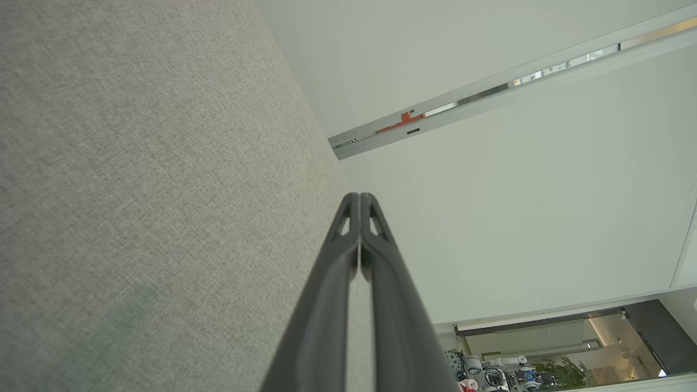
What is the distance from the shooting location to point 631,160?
0.685 meters

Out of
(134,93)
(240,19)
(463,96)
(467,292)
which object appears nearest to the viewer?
(134,93)

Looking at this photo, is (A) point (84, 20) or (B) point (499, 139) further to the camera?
(B) point (499, 139)

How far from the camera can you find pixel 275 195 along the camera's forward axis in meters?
0.252

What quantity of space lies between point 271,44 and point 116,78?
9.39 inches

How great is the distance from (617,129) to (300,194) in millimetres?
837

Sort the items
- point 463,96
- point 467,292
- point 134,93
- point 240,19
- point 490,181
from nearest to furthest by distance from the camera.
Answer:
1. point 134,93
2. point 240,19
3. point 463,96
4. point 490,181
5. point 467,292

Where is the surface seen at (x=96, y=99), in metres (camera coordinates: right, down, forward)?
(-0.135, -0.047, 0.137)

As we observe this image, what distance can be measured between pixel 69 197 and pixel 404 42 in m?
0.658

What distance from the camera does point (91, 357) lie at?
11.1 cm

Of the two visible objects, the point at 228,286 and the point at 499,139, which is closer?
the point at 228,286

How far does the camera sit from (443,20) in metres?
0.581

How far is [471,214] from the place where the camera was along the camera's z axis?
85.1cm

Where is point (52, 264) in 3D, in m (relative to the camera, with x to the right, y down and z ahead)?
(-0.127, 0.033, 0.107)

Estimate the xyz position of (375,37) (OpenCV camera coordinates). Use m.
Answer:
(0.065, -0.351, 0.617)

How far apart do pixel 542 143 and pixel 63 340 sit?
2.924 feet

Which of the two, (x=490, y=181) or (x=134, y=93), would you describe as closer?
(x=134, y=93)

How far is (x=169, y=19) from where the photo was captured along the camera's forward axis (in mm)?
195

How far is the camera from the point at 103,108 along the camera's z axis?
0.139 meters

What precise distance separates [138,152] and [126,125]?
16 millimetres

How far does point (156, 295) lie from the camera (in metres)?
0.140

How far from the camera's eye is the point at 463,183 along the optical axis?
795 mm

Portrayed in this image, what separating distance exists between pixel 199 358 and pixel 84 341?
2.36 inches
